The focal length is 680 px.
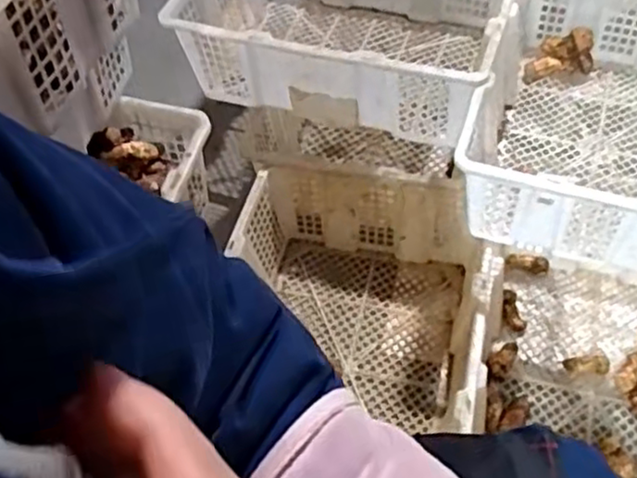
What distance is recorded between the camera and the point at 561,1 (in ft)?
3.494

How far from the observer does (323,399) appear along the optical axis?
37.3 centimetres

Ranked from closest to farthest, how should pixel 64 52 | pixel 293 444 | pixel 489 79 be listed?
pixel 293 444, pixel 64 52, pixel 489 79

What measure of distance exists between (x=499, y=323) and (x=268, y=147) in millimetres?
465

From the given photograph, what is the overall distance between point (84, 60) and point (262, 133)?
0.477 metres

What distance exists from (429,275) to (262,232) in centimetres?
27.5

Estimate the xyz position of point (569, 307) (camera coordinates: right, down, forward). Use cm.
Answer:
(38.9, 10.4, 104.3)

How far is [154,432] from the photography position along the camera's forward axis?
0.503 ft

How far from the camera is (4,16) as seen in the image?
0.517 m

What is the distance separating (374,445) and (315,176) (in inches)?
26.73

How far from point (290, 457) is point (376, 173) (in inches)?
26.64

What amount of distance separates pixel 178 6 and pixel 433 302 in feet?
1.933

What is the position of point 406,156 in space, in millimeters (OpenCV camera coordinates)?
(161, -151, 1221)

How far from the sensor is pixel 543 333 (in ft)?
3.365

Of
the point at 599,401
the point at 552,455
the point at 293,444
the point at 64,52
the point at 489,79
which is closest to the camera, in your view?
the point at 293,444

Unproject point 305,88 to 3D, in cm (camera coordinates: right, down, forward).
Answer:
(-1.9, -22.3, 100.0)

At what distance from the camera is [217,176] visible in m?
1.268

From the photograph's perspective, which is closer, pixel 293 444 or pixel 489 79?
pixel 293 444

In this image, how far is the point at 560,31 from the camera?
109.0cm

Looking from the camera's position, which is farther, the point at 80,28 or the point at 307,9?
the point at 307,9

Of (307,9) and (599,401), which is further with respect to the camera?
(307,9)

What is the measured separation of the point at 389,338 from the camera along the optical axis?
1040mm

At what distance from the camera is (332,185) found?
39.81 inches
